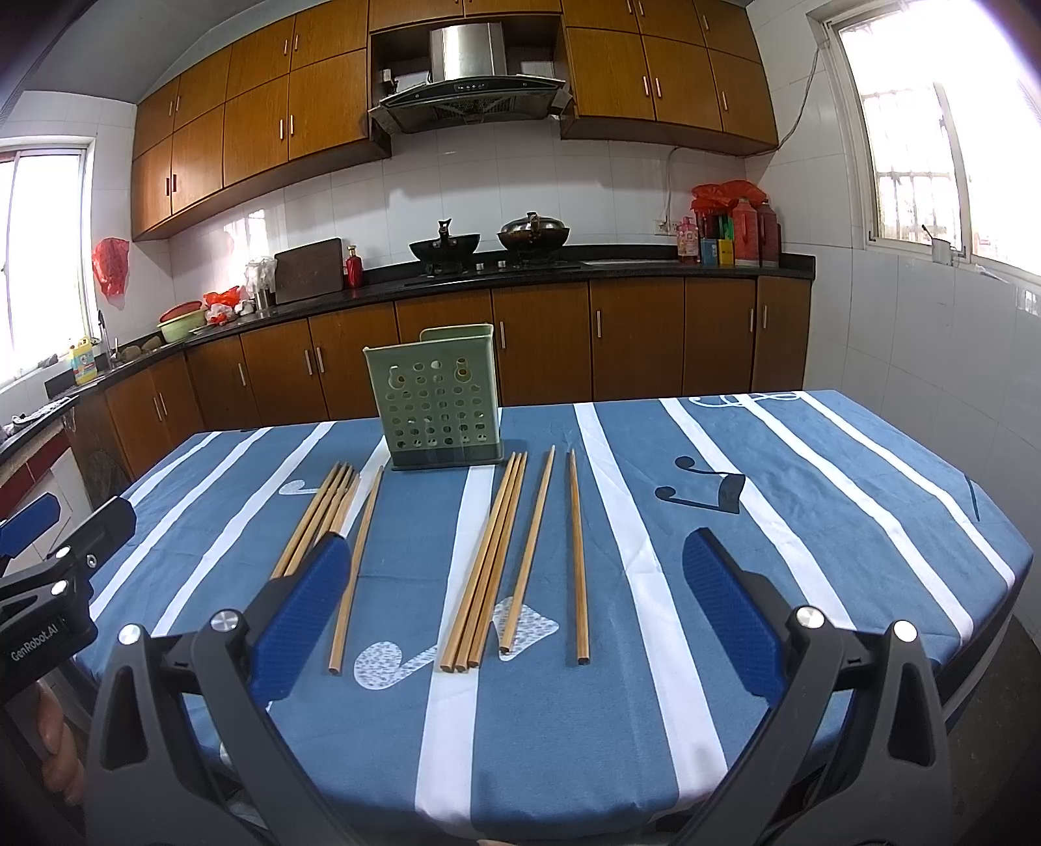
the pale green perforated utensil holder width (real) = 0.128 metres
more remote of the wooden chopstick at <540, 504> and the range hood = the range hood
